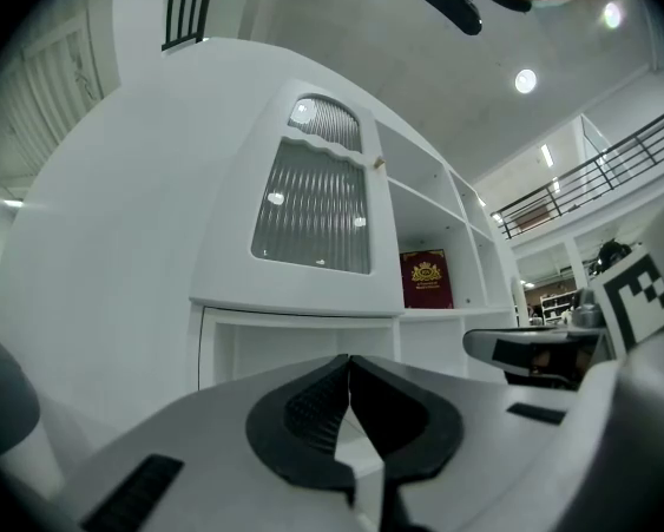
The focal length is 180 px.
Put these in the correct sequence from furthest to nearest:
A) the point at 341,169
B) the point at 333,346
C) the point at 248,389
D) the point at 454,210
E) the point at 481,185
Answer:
the point at 481,185, the point at 454,210, the point at 333,346, the point at 341,169, the point at 248,389

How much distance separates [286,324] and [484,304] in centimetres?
58.6

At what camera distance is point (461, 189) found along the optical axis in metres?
0.740

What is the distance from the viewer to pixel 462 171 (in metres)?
4.414

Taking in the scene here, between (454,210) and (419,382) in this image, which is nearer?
(419,382)

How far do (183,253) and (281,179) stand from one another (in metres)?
0.351

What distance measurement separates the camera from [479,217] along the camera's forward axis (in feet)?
2.326

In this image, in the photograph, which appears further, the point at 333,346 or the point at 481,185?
the point at 481,185

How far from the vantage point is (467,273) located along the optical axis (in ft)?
1.664

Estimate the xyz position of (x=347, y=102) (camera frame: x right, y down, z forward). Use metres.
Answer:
(0.038, -0.520, 0.445)

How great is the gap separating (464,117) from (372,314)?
6.070m

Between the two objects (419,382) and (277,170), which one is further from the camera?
(277,170)

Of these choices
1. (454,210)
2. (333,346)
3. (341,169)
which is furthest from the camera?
(454,210)

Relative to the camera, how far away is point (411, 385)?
0.065 meters

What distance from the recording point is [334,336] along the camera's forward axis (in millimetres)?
465

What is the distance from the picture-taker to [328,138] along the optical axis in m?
0.350

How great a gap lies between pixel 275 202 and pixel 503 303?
90.7cm

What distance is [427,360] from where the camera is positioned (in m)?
0.579

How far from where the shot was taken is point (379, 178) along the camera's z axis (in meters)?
0.359

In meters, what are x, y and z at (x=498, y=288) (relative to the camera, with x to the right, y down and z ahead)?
(0.725, 0.099, 0.590)

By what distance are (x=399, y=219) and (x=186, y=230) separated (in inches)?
25.08

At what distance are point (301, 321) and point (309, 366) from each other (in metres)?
0.135

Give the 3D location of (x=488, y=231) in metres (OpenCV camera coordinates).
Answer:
(0.744, -0.167, 0.661)
